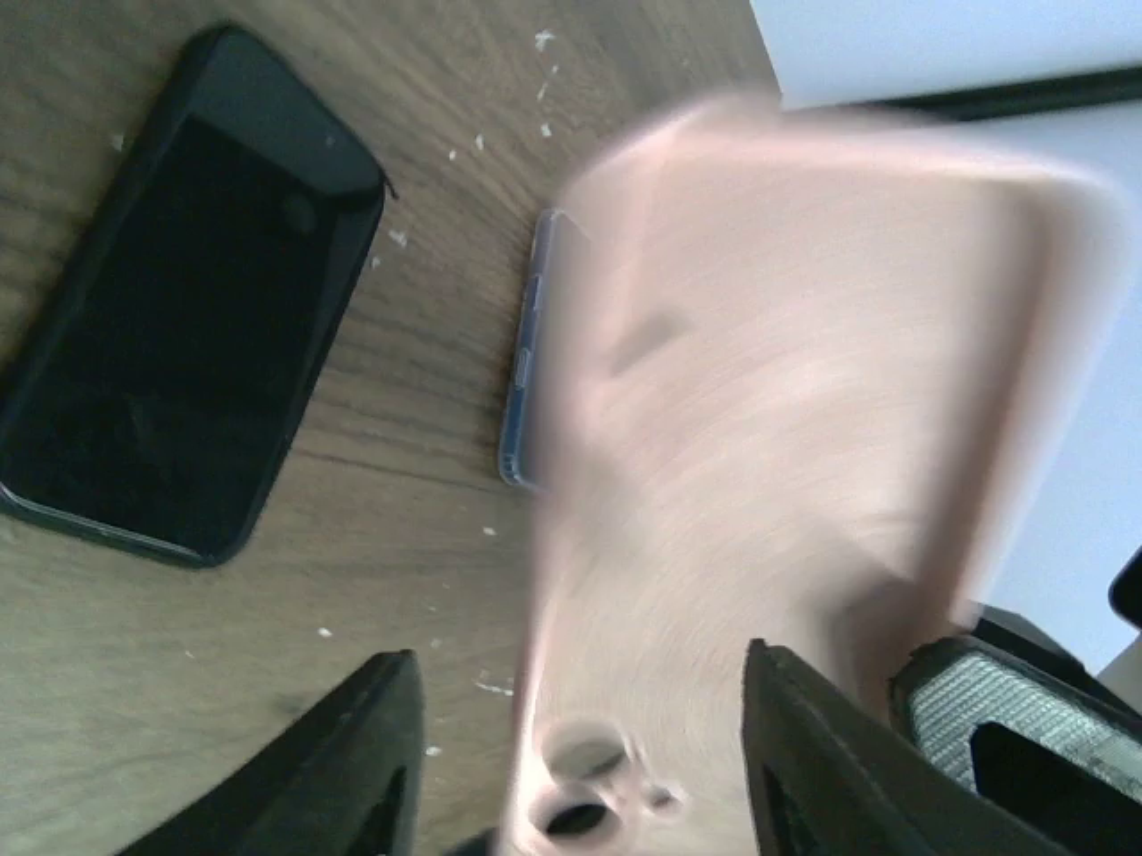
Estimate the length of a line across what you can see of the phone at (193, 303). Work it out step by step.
Physical span ≈ 14.8 cm
Endpoints: (91, 537), (294, 76)
Span in pixels = √((294 − 91)² + (537 − 76)²) = 504 px
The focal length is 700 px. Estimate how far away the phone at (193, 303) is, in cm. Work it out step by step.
Distance = focal length × physical span ÷ span in pixels = 700 × 14.8 ÷ 504 = 20.6 cm
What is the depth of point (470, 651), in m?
0.344
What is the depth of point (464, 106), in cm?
31.2
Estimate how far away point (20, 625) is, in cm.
17.2
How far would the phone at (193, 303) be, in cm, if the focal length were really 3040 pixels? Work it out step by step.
Distance = focal length × physical span ÷ span in pixels = 3040 × 14.8 ÷ 504 = 89.3 cm
